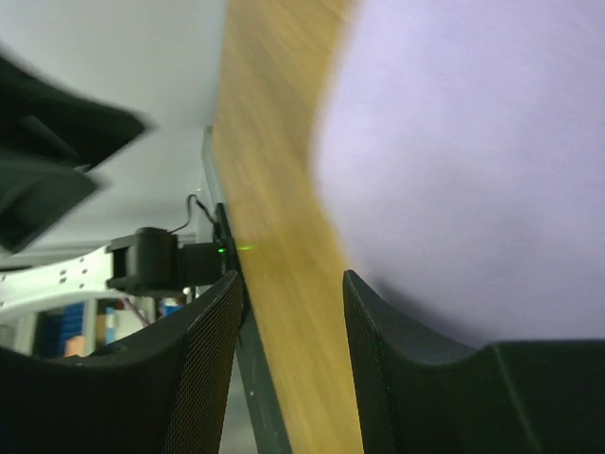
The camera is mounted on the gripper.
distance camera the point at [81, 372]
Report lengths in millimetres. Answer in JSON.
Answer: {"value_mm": 44}
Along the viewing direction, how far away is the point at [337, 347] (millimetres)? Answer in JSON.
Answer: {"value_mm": 251}
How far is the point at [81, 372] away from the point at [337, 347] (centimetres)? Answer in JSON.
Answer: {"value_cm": 22.2}
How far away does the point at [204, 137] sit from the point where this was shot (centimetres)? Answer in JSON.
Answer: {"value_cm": 67.5}
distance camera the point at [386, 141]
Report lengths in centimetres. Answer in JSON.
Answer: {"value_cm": 14.0}
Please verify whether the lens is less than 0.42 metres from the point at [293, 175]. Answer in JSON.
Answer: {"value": true}
